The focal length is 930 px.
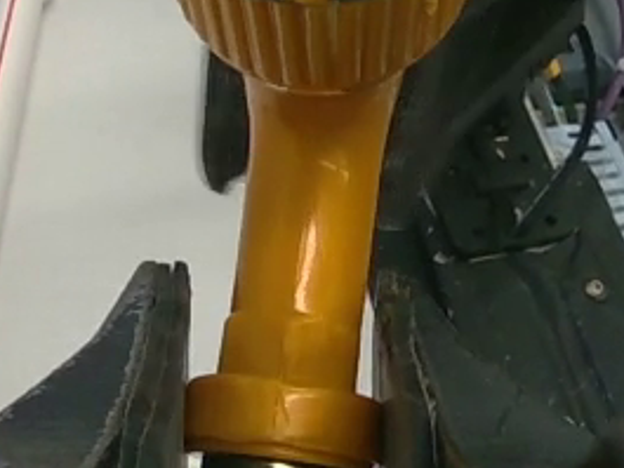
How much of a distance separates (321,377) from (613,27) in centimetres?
51.4

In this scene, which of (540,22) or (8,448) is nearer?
(8,448)

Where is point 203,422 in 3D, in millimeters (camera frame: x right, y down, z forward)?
(-14, 23, 118)

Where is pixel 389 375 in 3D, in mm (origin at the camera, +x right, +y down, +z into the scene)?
(9, 16, 109)

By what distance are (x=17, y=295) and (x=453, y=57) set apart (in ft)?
1.090

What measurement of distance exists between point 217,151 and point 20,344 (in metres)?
0.293

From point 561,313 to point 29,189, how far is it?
0.279m

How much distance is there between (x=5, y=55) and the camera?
0.499 metres

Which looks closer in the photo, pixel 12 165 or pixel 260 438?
pixel 260 438

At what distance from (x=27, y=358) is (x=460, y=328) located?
0.207 meters

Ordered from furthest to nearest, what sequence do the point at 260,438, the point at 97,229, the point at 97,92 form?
the point at 97,92 → the point at 97,229 → the point at 260,438

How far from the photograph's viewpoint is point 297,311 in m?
0.121

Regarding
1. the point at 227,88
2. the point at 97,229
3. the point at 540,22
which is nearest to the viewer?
the point at 227,88

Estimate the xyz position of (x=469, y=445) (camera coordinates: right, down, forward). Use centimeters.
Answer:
(1.3, 1.7, 7.7)

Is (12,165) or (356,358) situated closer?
(356,358)

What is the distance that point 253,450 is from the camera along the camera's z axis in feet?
0.378

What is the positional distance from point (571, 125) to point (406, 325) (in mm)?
446

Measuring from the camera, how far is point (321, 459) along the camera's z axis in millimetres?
115

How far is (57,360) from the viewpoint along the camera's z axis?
1.422 ft

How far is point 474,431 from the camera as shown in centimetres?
8.2

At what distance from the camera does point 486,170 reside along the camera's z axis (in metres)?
0.497

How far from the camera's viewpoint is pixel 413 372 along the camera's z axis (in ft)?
0.324

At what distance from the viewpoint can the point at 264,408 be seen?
11.6cm
